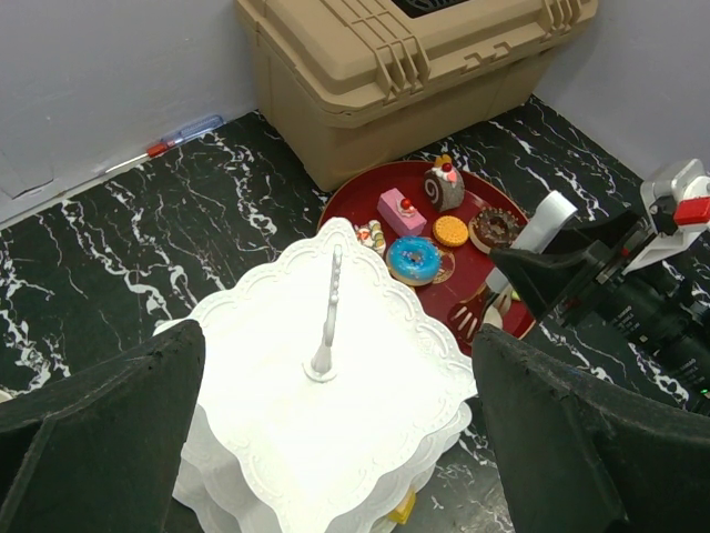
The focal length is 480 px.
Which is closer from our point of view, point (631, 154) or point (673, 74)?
point (673, 74)

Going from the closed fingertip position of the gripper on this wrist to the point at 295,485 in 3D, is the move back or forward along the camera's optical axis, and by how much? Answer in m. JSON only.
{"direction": "forward", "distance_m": 0.098}

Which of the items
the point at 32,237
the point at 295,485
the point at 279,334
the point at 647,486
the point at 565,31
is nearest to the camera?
the point at 647,486

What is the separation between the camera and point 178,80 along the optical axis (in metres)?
0.640

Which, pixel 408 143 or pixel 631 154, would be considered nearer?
pixel 408 143

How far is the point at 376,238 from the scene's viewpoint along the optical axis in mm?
598

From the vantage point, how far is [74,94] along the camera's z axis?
1.846ft

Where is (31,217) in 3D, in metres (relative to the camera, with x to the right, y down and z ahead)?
(-0.411, -0.063, 0.595)

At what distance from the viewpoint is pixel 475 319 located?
549 mm

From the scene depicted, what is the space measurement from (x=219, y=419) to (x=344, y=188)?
43.6 cm

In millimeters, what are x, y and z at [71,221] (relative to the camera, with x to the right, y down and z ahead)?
(-361, -57, 600)

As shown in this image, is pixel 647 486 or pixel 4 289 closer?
pixel 647 486

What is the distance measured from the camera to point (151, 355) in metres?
0.109

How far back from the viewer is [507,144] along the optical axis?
77.2 cm

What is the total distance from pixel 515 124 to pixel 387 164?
10.43 inches

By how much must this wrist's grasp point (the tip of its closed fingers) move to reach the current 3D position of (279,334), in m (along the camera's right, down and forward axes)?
(-0.041, 0.023, 0.145)

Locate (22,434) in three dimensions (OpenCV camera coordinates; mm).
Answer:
(-46, 23, 64)

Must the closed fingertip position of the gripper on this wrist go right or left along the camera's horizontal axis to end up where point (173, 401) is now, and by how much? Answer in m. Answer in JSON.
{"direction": "left", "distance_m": 0.041}

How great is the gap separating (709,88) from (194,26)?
2.273 ft

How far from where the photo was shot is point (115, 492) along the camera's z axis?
90mm

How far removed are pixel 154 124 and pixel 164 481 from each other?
2.133 feet

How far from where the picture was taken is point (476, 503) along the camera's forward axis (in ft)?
1.636

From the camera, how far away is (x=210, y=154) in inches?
26.91

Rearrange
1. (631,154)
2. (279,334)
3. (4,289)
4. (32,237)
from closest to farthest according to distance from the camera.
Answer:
(279,334), (4,289), (32,237), (631,154)

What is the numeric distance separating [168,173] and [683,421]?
67.8cm

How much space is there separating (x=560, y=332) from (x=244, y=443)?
1.582ft

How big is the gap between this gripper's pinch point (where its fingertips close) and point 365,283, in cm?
16.8
